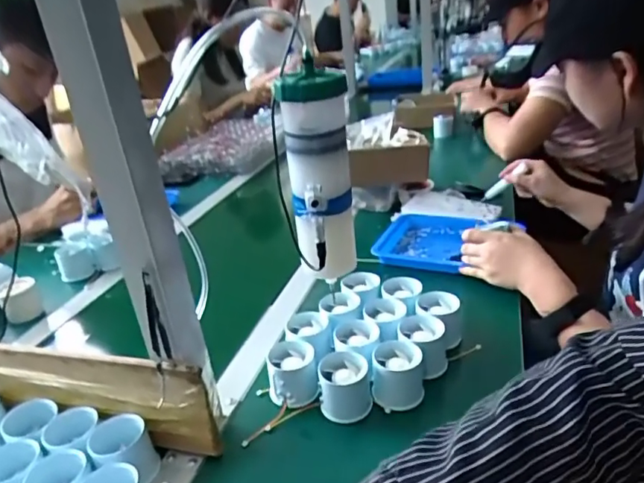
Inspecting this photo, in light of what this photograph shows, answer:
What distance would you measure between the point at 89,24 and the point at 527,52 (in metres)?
0.589

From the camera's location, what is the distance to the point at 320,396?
54.6cm

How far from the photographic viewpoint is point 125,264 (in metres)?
0.444

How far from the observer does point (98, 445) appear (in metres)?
0.493

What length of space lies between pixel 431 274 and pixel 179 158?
0.962 metres

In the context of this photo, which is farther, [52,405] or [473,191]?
[473,191]

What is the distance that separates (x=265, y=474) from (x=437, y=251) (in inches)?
18.91

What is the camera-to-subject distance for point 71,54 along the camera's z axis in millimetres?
372

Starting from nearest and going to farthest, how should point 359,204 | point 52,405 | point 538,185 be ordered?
point 52,405 → point 538,185 → point 359,204

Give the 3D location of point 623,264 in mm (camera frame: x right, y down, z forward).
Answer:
(370, 28, 631)

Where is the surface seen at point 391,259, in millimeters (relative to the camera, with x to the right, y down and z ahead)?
(111, 28, 817)

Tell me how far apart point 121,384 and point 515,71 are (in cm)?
62.1

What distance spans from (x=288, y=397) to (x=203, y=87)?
2.039m

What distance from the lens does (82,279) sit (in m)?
0.933

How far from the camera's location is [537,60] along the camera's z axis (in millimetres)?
687

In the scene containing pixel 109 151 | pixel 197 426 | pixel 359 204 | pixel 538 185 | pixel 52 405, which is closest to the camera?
pixel 109 151

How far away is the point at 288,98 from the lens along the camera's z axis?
42.3 cm

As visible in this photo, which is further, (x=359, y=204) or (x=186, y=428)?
(x=359, y=204)

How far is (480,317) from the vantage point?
650mm

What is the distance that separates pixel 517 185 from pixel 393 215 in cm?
23.7

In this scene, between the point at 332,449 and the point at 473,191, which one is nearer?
the point at 332,449

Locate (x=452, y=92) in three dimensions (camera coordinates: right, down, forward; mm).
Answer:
(581, -668, 2302)

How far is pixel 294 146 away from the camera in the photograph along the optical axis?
44.6 centimetres
